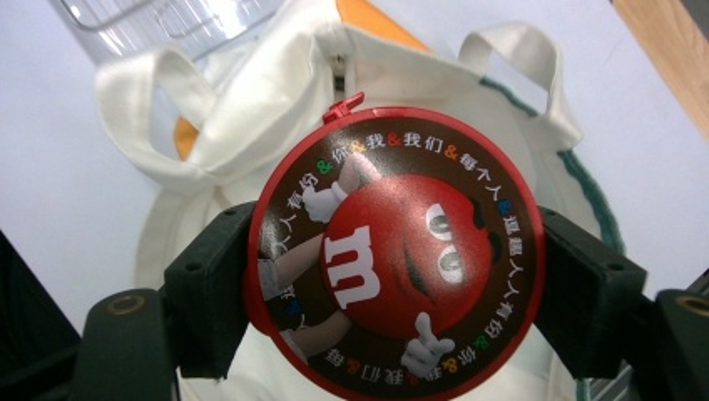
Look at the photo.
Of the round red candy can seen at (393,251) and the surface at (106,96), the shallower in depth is the round red candy can seen at (393,251).
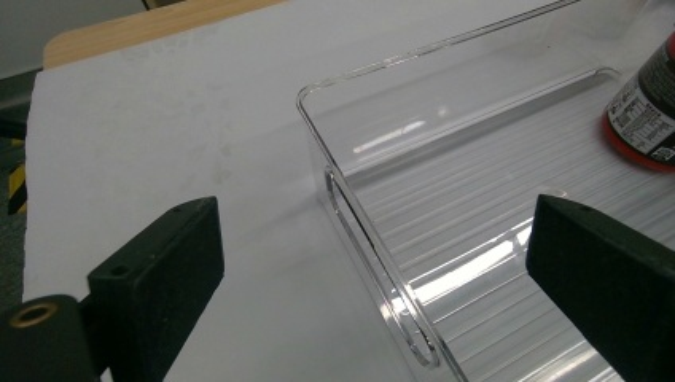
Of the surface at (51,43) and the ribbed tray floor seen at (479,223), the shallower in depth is the ribbed tray floor seen at (479,223).
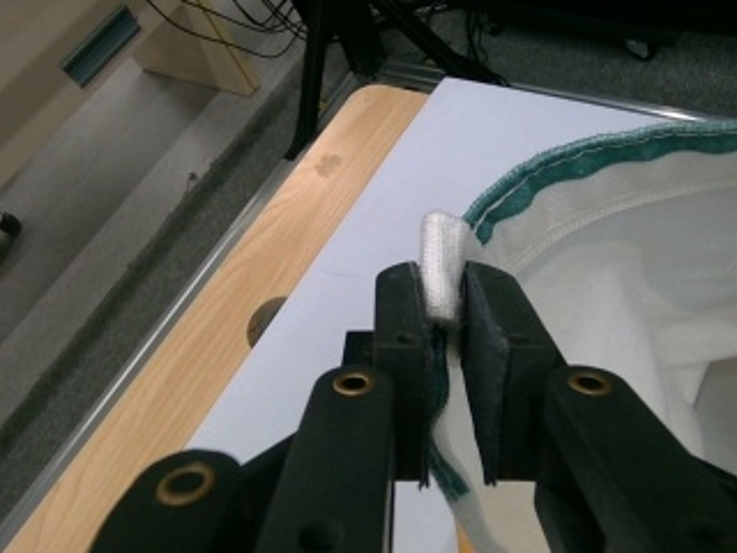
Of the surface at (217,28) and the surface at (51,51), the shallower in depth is the surface at (51,51).
